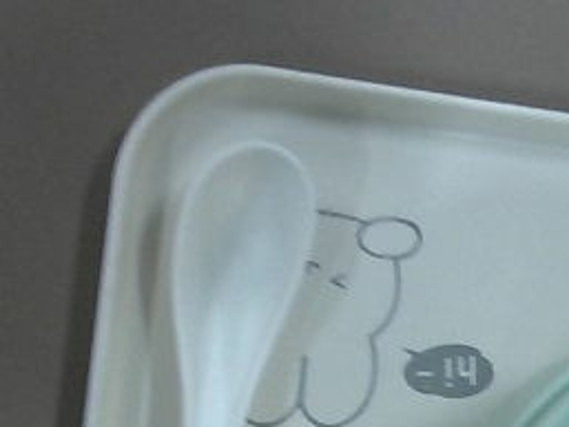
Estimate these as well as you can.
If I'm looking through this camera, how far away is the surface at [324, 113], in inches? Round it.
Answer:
11
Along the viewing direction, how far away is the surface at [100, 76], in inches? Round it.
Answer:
11
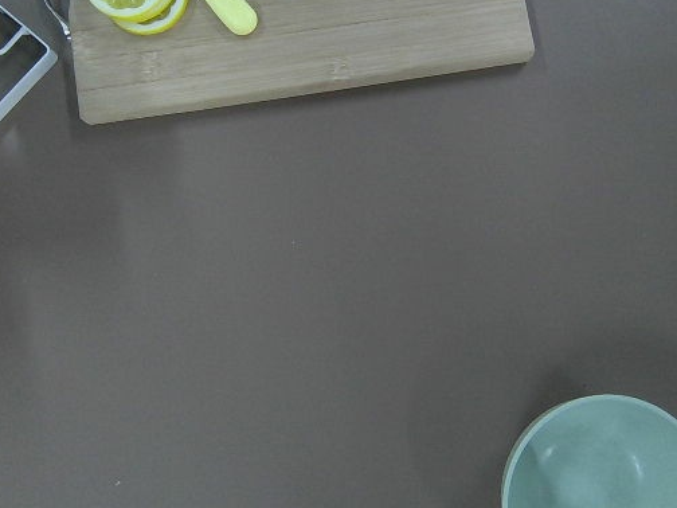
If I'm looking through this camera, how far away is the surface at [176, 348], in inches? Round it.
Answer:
17
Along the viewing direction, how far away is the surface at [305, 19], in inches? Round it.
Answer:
18
